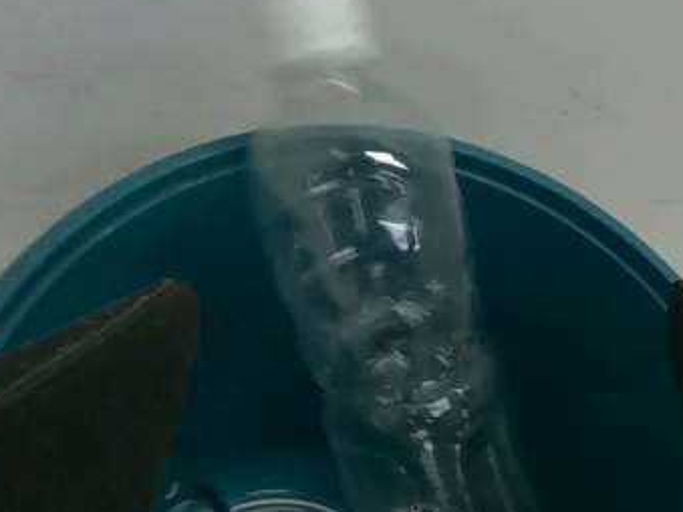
1. If you stretched a string from the point at (51, 134) straight to the point at (230, 329), how long would it be, in cm?
about 14.3 cm
2. Which one is closer to the lens, the point at (565, 418) or the point at (65, 379), in this image?
the point at (65, 379)
3. The point at (252, 303) — depth, in cm?
about 32.0 cm
